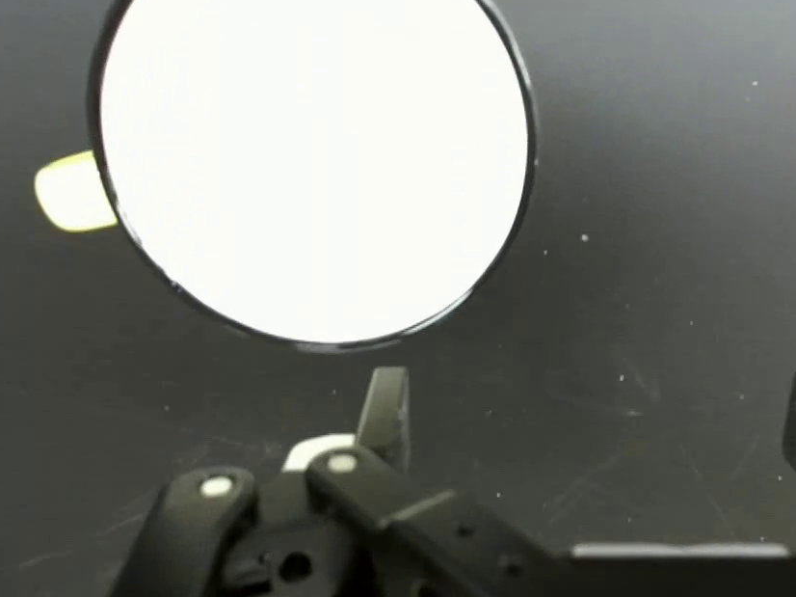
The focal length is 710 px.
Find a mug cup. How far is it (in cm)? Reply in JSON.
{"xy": [317, 157], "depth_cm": 15.3}
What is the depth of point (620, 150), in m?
0.24
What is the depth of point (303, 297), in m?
0.17
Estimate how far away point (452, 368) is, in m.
0.27
